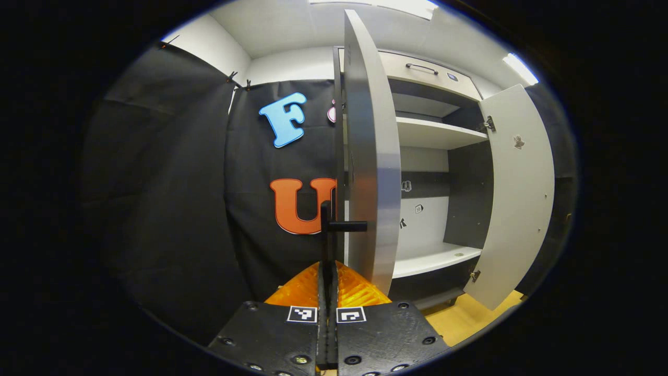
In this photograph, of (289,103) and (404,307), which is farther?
(289,103)

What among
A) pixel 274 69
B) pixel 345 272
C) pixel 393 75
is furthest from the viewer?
pixel 274 69

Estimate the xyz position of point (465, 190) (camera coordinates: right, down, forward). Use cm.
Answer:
(50.2, 0.1, 47.8)

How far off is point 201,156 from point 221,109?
1.031 feet

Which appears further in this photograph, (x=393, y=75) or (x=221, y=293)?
(x=221, y=293)

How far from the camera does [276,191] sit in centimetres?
75.6

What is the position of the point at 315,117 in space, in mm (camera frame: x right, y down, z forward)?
(-76, -414, 761)

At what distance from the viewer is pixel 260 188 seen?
0.751 metres

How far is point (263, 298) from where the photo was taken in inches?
29.94

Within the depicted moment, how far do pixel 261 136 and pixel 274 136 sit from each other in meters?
0.068

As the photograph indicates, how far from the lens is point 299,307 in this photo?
0.209 feet

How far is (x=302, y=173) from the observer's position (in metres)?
0.766

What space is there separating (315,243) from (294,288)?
71.6 cm

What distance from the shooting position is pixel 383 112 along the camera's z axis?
3.70 inches

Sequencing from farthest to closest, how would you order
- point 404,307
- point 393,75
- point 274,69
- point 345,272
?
point 274,69
point 393,75
point 345,272
point 404,307

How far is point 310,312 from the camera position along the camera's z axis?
61 mm

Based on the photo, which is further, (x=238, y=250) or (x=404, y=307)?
(x=238, y=250)

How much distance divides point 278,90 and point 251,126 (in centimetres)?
28.7

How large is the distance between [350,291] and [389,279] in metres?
0.031

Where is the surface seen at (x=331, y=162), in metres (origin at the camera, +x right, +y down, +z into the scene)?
(0.000, -0.145, 0.765)

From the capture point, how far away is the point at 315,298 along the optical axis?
81 mm

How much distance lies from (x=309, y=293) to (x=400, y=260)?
1.633 feet

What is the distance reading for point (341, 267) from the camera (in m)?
0.122
